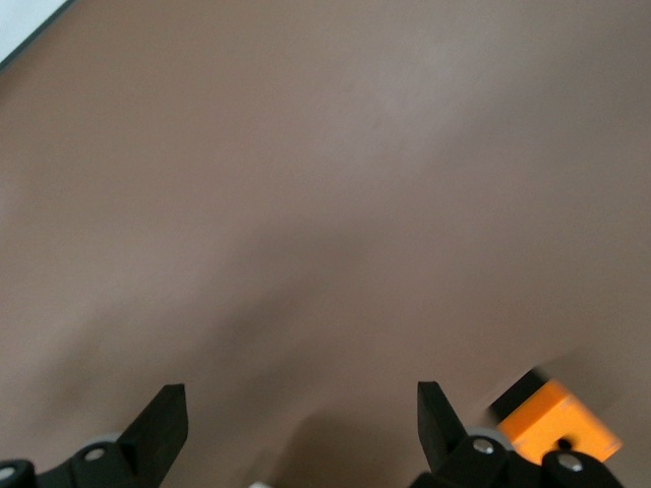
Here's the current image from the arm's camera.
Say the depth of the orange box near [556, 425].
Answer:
approximately 37.7 centimetres
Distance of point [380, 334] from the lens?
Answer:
approximately 42.9 centimetres
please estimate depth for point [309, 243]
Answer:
approximately 41.4 centimetres
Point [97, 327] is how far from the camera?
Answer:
approximately 43.2 centimetres
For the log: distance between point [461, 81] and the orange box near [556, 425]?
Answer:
approximately 34.8 centimetres
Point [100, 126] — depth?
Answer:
approximately 40.0 centimetres
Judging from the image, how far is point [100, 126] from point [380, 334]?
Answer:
approximately 36.5 centimetres
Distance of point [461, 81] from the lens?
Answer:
approximately 38.6 centimetres
